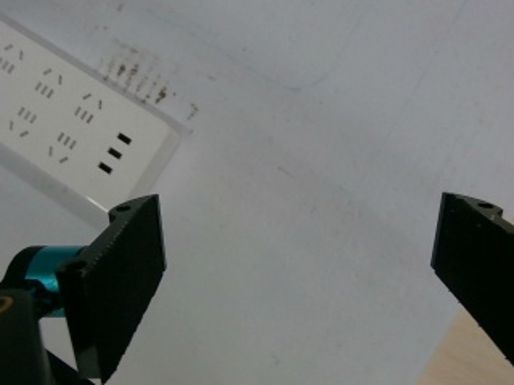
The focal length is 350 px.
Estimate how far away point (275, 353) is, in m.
0.284
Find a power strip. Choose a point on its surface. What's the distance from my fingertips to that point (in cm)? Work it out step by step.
Where the fingertips would meet: at (289, 212), depth: about 11.2 cm
Power strip: at (26, 97), depth: about 28.8 cm
Forward = object depth - fingertip depth = 28.8 - 11.2 = 17.6 cm
Right of the fingertips: about -20.4 cm
Down from the fingertips: about -8.5 cm
Distance = sqrt(forward^2 + right^2 + down^2) = sqrt(17.6^2 + (-20.4)^2 + (-8.5)^2) = 28.3 cm
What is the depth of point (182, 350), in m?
0.289
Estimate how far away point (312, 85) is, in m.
0.303
